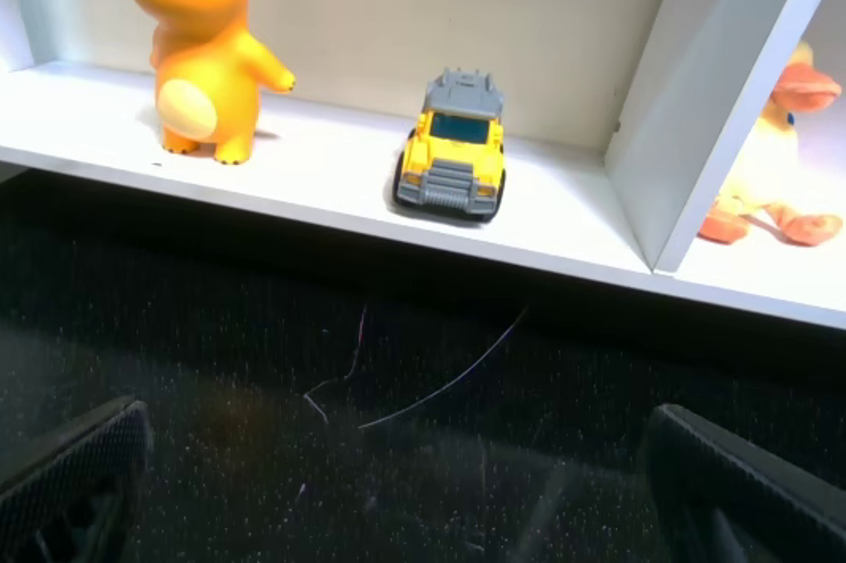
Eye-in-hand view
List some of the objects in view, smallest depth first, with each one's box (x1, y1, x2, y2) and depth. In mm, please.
yellow toy truck: [394, 70, 506, 222], 281 mm
yellow plush duck: [700, 43, 843, 246], 314 mm

